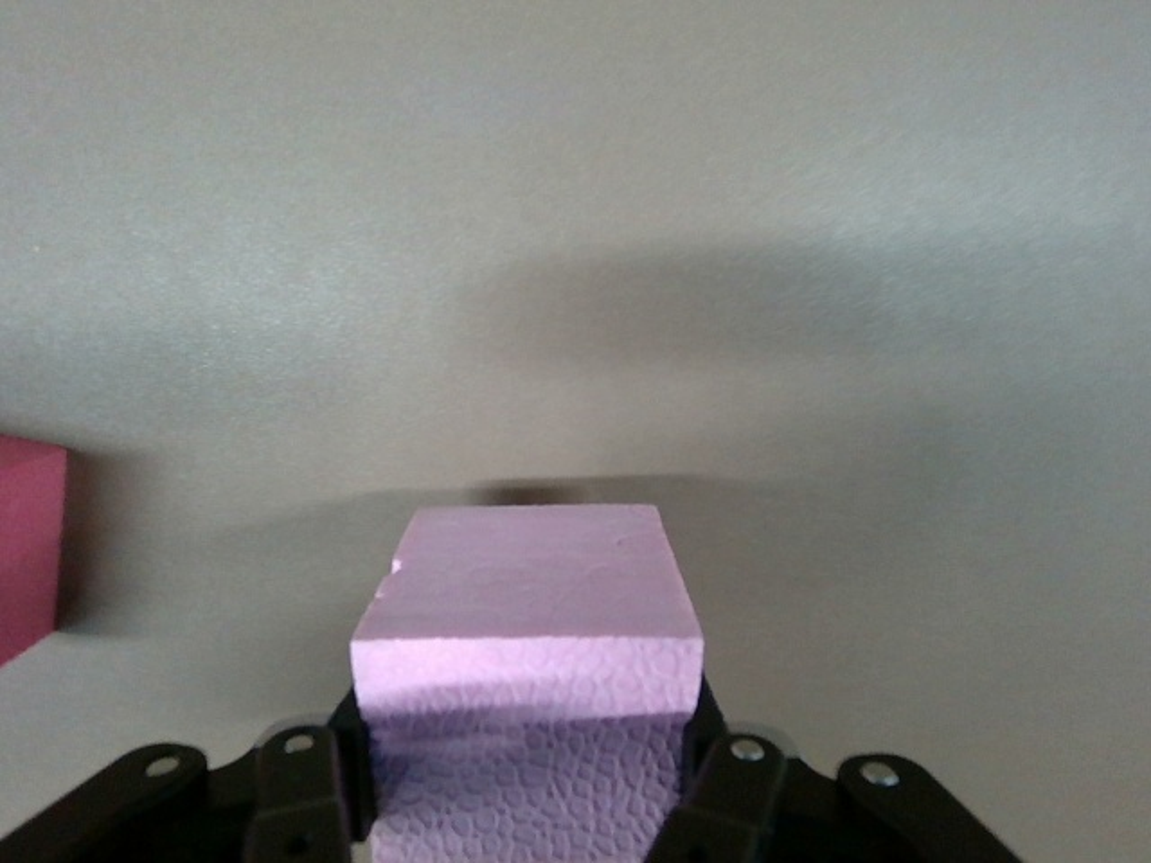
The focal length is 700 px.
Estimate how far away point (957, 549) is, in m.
0.221
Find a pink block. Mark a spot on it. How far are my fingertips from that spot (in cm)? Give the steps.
Where the fingertips would meet: at (537, 702), depth ≈ 16.4 cm
Pink block: at (529, 639), depth ≈ 11.9 cm
Forward = object depth - fingertip depth = 11.9 - 16.4 = -4.5 cm
Right of the fingertips ≈ 0.2 cm
Down from the fingertips ≈ -2.8 cm
Distance = √(forward² + right² + down²) = √((-4.5)² + 0.2² + (-2.8)²) = 5.3 cm
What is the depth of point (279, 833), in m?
0.085
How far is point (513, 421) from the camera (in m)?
0.205
